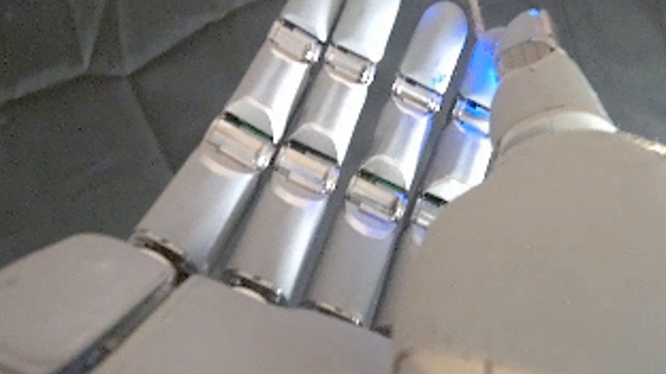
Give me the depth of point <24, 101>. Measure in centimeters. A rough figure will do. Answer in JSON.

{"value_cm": 41}

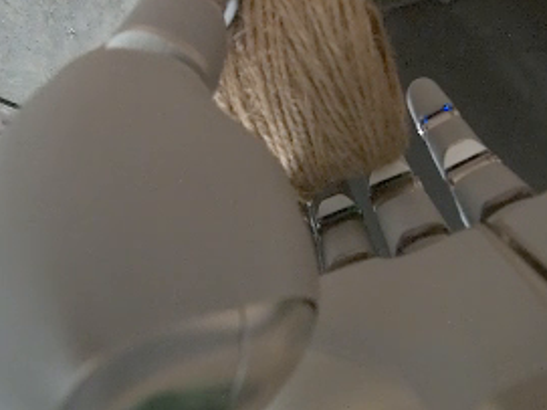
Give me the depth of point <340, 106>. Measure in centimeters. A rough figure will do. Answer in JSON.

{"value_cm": 12}

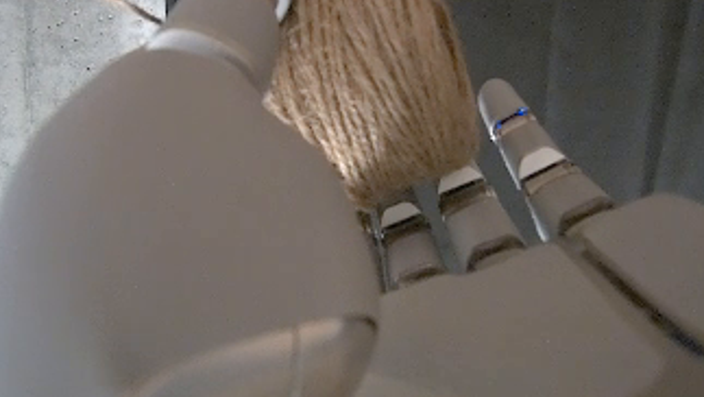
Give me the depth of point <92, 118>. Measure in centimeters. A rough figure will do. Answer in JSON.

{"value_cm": 6}

